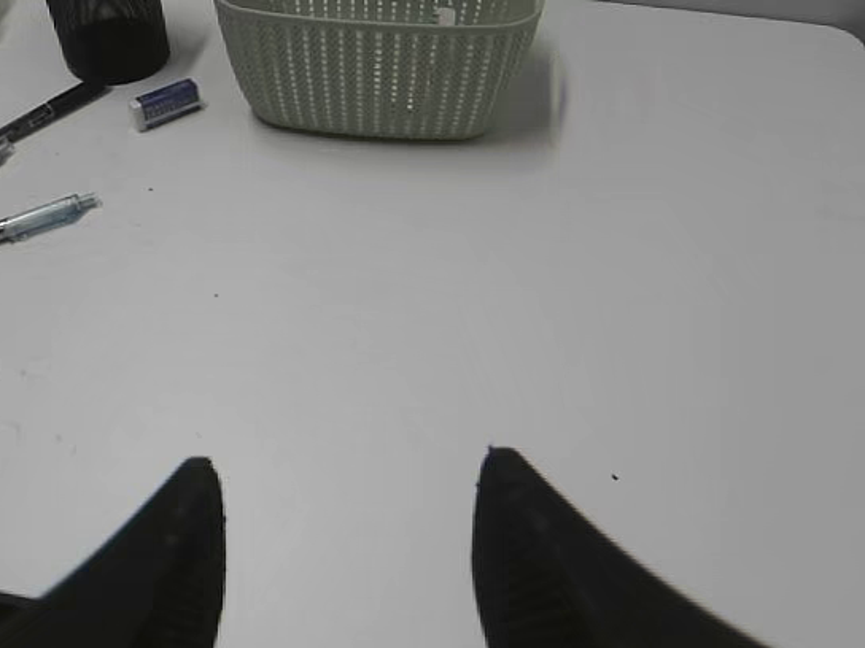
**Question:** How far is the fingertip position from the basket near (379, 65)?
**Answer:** ~412 millimeters

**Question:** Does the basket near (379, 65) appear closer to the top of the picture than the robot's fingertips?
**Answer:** yes

